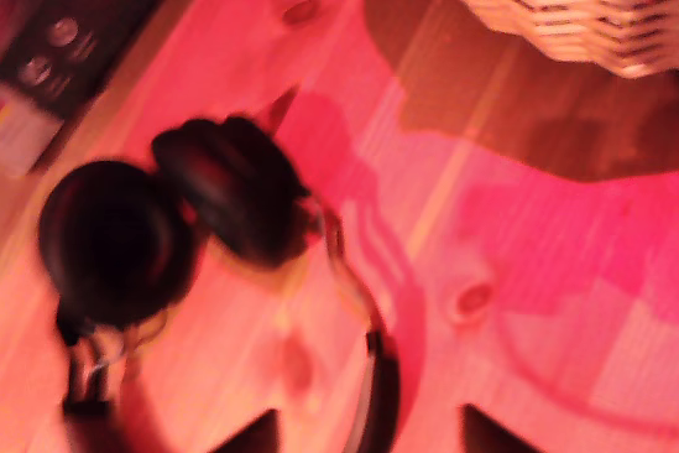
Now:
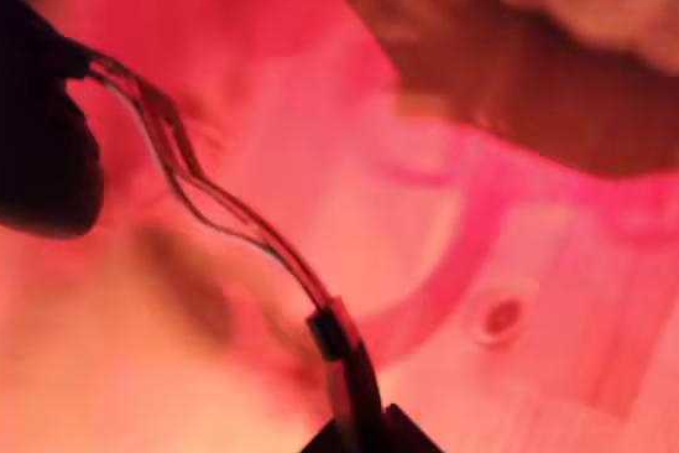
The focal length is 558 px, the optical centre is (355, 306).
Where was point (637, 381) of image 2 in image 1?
[599, 367]
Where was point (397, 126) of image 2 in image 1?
[395, 133]
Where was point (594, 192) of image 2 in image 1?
[564, 190]
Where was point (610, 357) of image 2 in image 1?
[573, 341]
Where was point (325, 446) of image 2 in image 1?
on the gripper
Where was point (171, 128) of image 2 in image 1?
hidden
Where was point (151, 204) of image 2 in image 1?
hidden
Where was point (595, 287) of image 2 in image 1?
[561, 275]
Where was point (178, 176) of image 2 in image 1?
hidden
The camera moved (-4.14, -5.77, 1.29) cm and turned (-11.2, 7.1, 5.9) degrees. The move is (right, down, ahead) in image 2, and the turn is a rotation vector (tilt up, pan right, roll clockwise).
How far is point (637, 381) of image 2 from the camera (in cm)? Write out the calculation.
Same point in image 1: (599, 367)
Lens distortion: small
Without the rotation = (599, 367) rotated by (11.2, -7.1, -5.9) degrees = (520, 236)
Parallax in y = 236 - 381 = -145 px
Pixels from centre = 236 - 306 = -70 px
Depth = (focal length · move down - pixels from centre · move ahead) / parallax = (558 · (-5.77) - (-70) · 1.29) / (-145) = (-3219.66 - (-90.3)) / (-145) = -3129.36 / (-145) = 21.6 cm
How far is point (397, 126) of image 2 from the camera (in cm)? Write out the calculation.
Same point in image 1: (395, 133)
Lens distortion: small
Without the rotation = (395, 133) rotated by (11.2, -7.1, -5.9) degrees = (301, 4)
Parallax in y = 4 - 126 = -122 px
Pixels from centre = 4 - 306 = -302 px
Depth = (focal length · move down - pixels from centre · move ahead) / parallax = (558 · (-5.77) - (-302) · 1.29) / (-122) = (-3219.66 - (-389.58)) / (-122) = -2830.08 / (-122) = 23.2 cm
